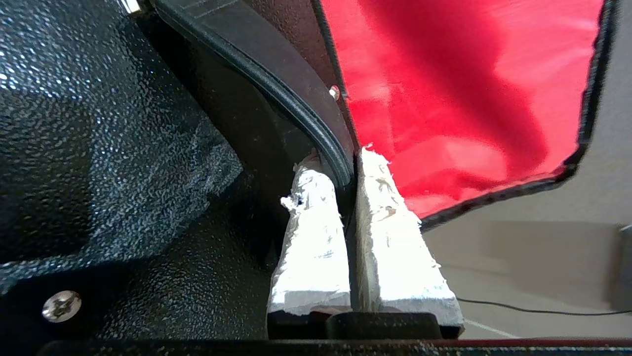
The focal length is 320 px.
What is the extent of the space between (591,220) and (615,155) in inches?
3.76

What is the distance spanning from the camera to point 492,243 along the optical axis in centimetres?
45.8

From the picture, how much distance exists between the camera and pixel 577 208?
0.35m

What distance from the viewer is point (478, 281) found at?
21.36 inches

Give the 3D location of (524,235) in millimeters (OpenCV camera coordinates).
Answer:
(272, 72, 419)

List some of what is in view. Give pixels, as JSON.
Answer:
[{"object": "black case", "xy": [98, 148]}]

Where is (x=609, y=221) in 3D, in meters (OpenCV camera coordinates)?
(0.320, 0.044, 0.348)

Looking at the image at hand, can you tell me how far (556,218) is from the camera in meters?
0.38

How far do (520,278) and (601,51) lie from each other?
36.0 cm

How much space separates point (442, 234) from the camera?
1.618 feet

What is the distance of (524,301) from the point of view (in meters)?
0.53

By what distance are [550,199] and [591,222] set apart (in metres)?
0.05

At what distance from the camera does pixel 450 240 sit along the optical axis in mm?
495

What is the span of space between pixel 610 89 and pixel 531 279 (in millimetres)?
323

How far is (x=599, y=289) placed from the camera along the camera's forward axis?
1.396 ft
